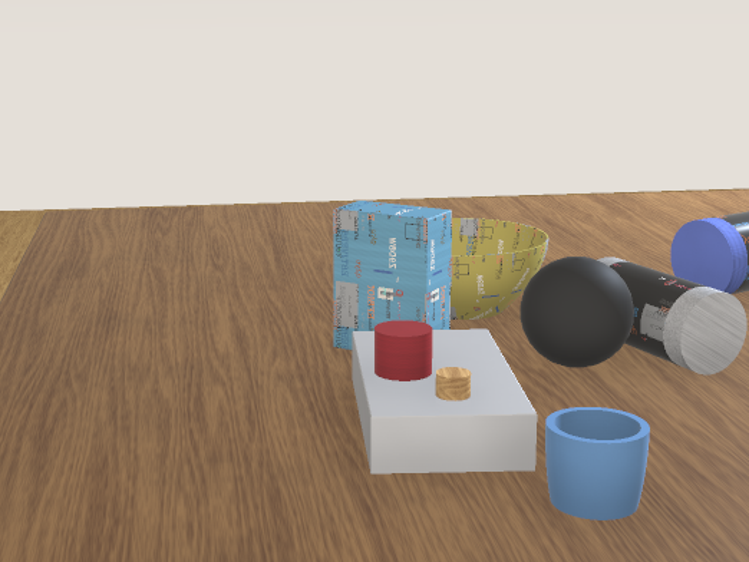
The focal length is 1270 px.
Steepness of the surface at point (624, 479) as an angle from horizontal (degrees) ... 85
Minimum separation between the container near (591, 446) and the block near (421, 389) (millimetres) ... 19
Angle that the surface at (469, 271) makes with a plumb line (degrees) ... 16
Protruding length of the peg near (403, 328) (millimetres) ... 24
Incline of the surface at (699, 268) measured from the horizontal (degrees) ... 90
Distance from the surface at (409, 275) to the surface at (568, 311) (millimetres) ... 98
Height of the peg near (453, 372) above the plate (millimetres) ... 12
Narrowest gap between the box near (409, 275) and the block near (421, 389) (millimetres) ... 24
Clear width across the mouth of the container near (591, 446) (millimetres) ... 38
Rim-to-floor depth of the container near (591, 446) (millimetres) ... 34
